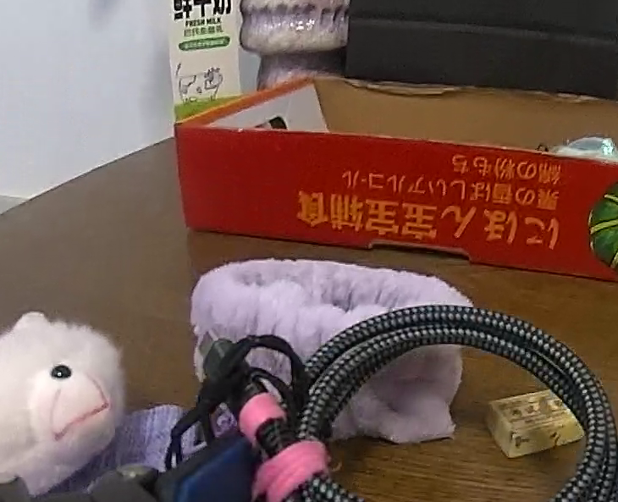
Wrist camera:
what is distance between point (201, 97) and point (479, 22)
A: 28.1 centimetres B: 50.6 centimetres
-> A: 28.1 centimetres
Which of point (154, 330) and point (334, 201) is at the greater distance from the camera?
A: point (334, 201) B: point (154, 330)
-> A: point (334, 201)
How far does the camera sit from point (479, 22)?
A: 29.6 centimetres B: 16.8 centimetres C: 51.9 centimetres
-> C: 51.9 centimetres
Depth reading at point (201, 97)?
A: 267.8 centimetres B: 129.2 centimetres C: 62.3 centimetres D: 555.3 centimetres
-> C: 62.3 centimetres
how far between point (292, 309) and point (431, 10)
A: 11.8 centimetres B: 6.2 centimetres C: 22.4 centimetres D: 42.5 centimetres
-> D: 42.5 centimetres
